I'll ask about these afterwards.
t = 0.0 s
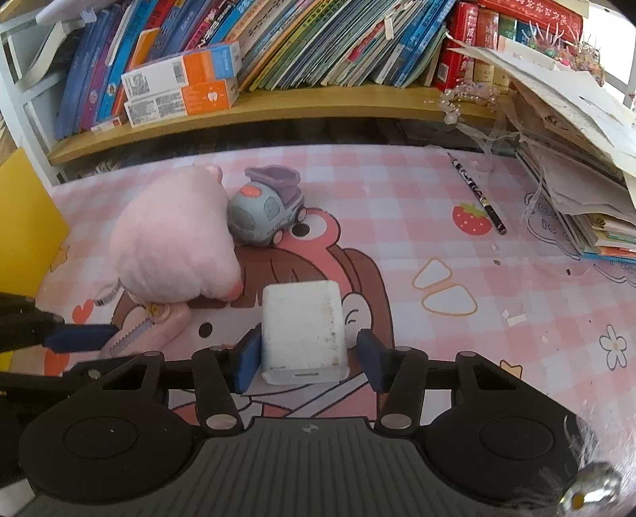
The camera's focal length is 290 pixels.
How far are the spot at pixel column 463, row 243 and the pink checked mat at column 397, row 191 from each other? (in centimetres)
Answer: 7.7cm
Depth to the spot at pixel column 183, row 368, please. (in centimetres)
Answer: 8.3cm
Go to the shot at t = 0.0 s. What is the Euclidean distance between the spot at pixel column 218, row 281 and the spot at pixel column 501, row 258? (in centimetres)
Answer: 20.6cm
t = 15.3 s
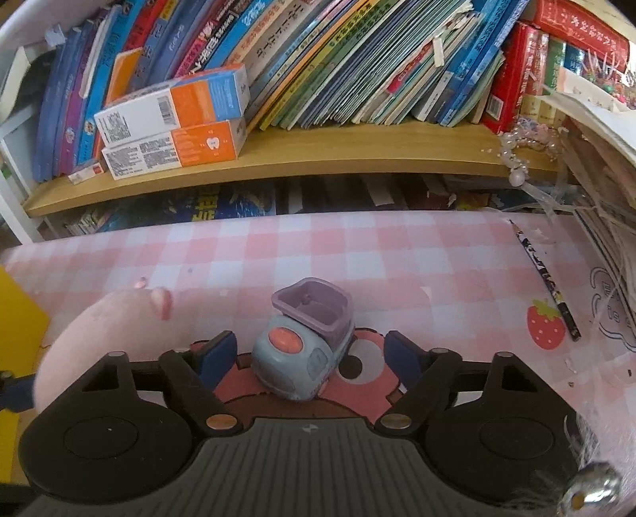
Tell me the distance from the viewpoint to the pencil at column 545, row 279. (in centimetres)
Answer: 17.9cm
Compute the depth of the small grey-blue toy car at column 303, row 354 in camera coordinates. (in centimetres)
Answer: 12.9cm
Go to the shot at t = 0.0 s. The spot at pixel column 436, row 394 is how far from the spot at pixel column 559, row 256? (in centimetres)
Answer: 18.0cm
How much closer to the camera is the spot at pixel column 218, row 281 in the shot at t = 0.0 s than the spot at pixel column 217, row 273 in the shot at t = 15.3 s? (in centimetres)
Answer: 5.2cm
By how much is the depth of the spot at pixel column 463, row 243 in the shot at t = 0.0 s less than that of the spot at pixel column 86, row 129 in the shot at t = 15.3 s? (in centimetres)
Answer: 5.1cm
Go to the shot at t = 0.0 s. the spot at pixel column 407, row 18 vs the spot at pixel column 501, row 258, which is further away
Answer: the spot at pixel column 407, row 18
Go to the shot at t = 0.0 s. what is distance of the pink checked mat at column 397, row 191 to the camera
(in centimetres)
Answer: 25.1cm
